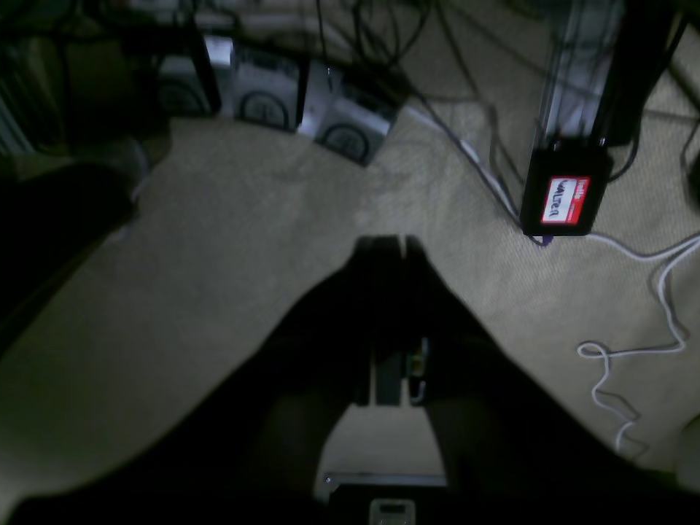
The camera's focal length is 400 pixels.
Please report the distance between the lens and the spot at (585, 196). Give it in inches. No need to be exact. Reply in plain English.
The camera is separated from the spot at (585, 196) by 21 inches.

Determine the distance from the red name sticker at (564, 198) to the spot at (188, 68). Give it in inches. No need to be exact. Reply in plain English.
The segment joining the red name sticker at (564, 198) and the spot at (188, 68) has a length of 22 inches.

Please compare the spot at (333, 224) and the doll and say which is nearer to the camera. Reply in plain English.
I can't spot any doll.

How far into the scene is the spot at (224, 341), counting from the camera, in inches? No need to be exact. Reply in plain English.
The z-distance from the camera to the spot at (224, 341) is 42 inches.

